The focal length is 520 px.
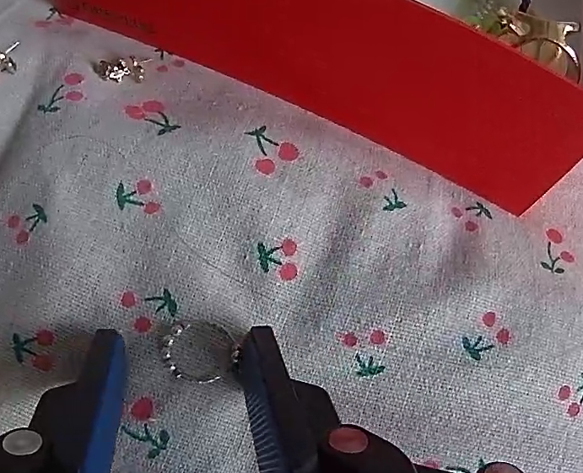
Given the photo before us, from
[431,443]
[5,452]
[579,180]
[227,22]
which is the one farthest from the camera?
[579,180]

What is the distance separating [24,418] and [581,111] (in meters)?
0.15

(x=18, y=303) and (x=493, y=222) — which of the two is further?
(x=493, y=222)

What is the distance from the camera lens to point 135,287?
0.12 meters

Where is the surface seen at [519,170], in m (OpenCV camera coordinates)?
(0.064, -0.017, 0.135)

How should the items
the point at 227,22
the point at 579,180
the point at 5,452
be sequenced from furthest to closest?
the point at 579,180
the point at 227,22
the point at 5,452

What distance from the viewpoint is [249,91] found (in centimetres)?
15.5

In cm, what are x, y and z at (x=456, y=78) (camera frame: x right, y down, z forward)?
(4.1, -3.7, 11.8)

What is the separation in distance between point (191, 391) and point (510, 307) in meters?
0.09

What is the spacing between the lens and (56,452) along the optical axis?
0.07 metres

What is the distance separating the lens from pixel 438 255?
0.450ft

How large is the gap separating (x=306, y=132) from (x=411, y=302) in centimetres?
5.7

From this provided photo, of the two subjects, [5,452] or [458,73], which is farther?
[458,73]

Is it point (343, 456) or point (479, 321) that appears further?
point (479, 321)

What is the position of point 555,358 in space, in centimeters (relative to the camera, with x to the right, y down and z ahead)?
(7.4, 3.3, 12.7)

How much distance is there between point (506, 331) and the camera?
12.9 cm

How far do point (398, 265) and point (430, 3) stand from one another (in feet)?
0.25

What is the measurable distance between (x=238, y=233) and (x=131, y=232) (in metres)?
0.03

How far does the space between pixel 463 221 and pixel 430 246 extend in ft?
0.05

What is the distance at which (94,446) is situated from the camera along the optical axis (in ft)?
0.25

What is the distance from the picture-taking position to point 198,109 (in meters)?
0.15

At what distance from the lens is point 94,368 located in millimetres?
96

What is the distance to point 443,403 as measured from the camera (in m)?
0.12
